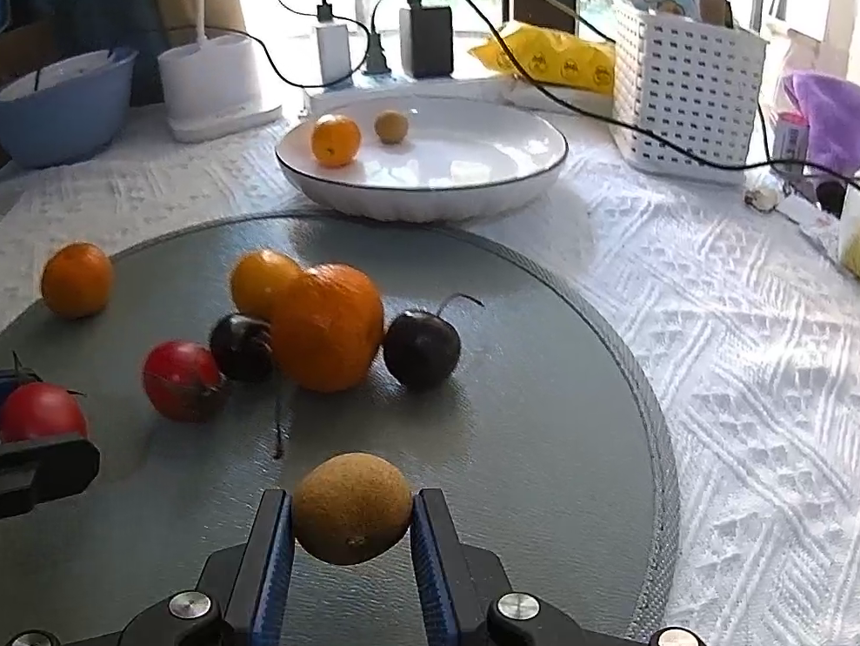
The real-world width of the small brown kiwi-like fruit at x=351, y=509 is close to 0.026 m.
